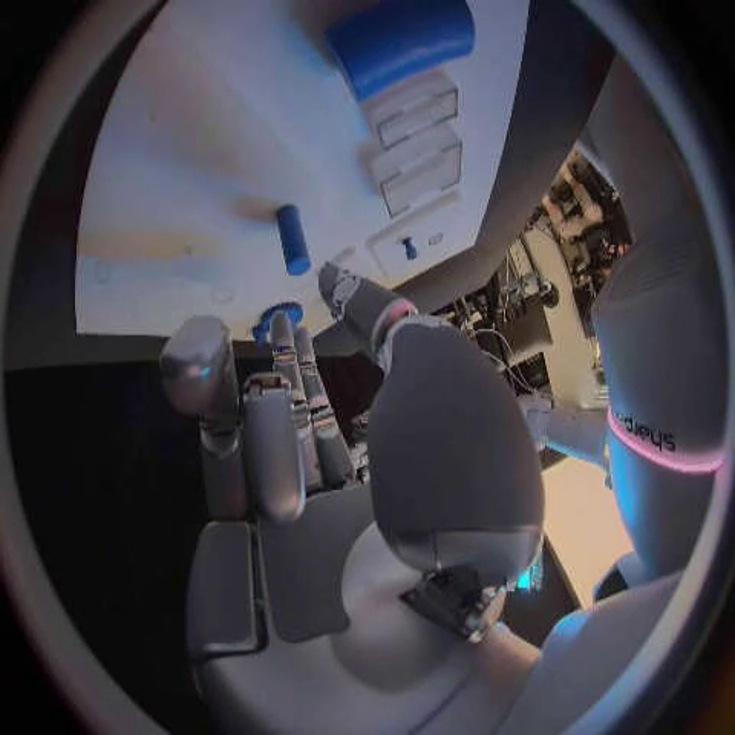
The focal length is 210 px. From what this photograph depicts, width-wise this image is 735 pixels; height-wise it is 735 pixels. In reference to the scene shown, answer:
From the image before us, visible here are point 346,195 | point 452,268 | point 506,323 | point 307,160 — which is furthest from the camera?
point 506,323

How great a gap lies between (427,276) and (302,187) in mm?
308

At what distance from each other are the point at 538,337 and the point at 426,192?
1.627m

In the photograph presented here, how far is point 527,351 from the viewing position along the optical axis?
4.069ft

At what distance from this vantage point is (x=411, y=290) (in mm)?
412

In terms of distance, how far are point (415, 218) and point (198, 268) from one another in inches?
8.18

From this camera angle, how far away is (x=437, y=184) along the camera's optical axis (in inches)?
5.30

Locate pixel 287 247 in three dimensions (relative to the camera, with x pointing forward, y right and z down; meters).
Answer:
(0.117, -0.048, -0.061)

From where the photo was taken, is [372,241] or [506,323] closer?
[372,241]

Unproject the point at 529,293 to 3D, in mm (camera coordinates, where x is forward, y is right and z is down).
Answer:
(1260, 1293, -465)

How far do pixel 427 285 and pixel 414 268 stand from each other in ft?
0.432

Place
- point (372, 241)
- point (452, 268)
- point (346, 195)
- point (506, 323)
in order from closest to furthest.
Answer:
point (346, 195), point (372, 241), point (452, 268), point (506, 323)

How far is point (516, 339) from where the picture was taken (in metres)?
1.277

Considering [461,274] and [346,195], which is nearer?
[346,195]

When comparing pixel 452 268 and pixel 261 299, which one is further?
pixel 452 268

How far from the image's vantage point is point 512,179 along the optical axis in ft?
0.561

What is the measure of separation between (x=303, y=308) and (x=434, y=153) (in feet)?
0.748

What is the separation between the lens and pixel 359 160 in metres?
0.116

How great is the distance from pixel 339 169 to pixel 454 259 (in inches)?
11.78

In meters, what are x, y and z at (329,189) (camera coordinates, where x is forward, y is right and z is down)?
(0.130, -0.024, -0.106)

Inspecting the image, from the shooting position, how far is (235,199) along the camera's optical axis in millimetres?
102

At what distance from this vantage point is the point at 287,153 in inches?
3.67

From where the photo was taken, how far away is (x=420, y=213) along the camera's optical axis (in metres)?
0.186
